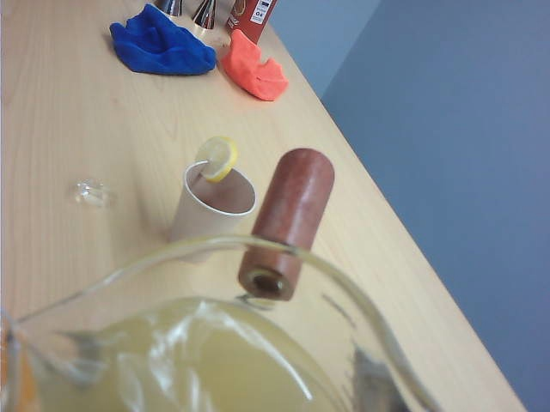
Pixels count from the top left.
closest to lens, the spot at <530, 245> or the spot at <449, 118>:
the spot at <530, 245>
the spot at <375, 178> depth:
218 centimetres
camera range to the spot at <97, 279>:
36 centimetres
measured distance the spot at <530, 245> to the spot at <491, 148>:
42 centimetres
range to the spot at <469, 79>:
173 centimetres
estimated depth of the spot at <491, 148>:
162 centimetres
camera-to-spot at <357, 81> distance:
238 centimetres
